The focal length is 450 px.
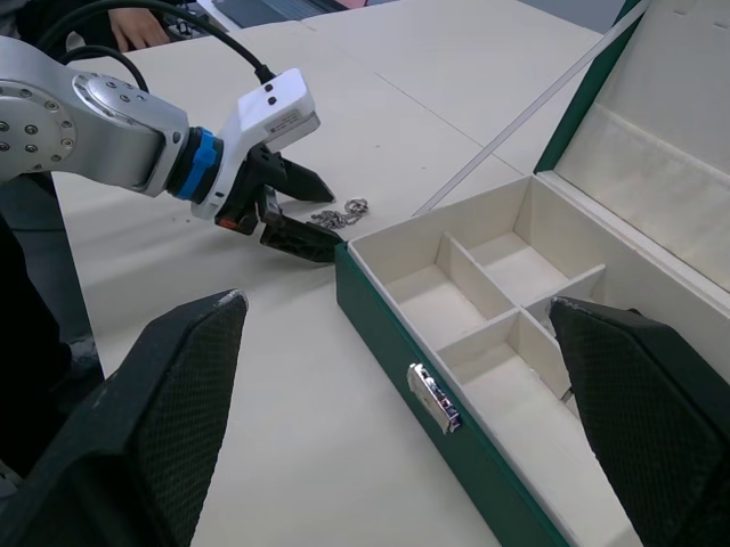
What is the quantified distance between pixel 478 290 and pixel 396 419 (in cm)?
10.5

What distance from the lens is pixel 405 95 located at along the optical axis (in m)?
0.55

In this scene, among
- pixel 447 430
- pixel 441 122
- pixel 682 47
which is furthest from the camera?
pixel 441 122

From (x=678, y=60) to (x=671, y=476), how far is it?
296mm

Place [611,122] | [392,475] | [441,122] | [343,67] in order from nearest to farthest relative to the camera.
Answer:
[392,475] → [611,122] → [441,122] → [343,67]

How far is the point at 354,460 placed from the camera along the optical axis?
24.5cm

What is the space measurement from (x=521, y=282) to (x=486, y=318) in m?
0.05

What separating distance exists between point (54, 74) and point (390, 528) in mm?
299

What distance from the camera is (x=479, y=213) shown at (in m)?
0.33

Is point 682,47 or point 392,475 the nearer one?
point 392,475

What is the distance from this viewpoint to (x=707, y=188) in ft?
0.87

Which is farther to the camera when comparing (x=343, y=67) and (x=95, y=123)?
(x=343, y=67)

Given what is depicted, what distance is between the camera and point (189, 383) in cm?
6.8

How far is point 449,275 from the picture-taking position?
0.33 m

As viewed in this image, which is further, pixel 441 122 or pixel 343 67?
pixel 343 67

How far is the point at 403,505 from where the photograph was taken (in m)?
0.23

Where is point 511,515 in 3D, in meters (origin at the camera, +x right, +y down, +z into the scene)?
(0.065, 0.109, 0.197)

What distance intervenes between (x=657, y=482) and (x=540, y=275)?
28.7cm

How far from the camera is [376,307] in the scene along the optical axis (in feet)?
0.84

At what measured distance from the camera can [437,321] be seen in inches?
12.10

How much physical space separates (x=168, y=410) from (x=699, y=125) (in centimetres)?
32.3

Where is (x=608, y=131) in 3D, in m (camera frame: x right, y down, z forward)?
(0.169, -0.096, 0.308)

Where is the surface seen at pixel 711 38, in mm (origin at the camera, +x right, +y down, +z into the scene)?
(199, -133, 255)
